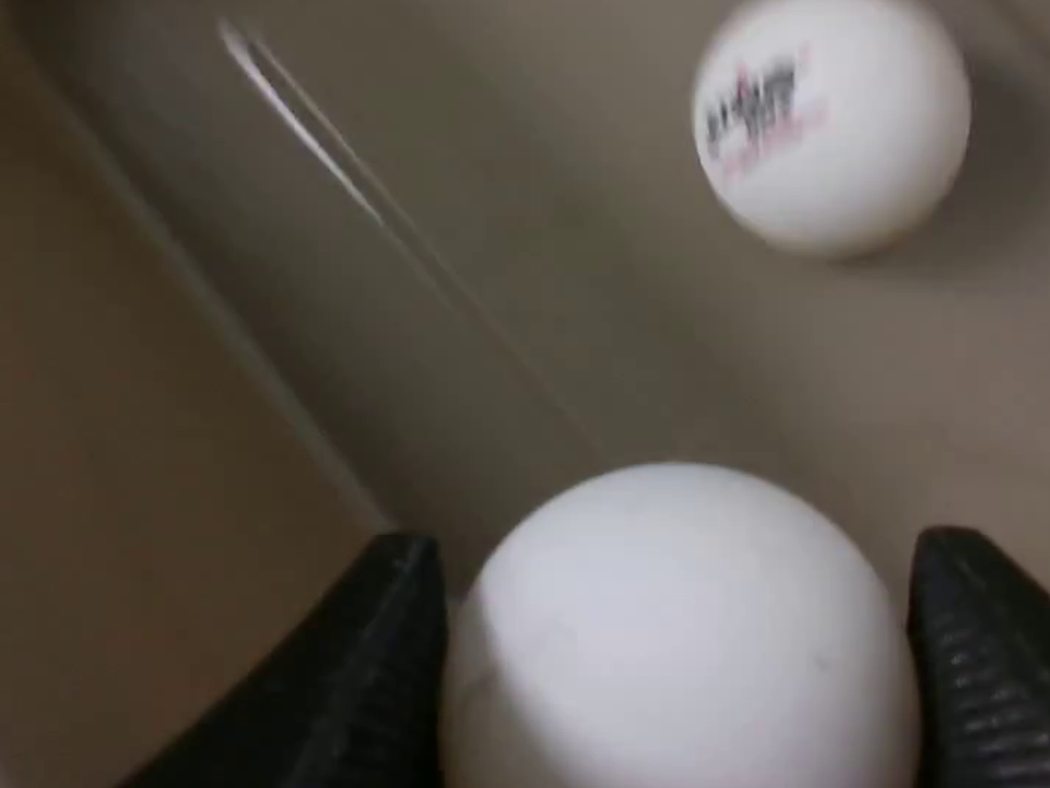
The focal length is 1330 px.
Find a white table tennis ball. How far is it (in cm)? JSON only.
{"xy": [682, 663], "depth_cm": 9.4}
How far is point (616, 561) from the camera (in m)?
0.098
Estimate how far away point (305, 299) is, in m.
0.235
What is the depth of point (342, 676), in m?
0.090
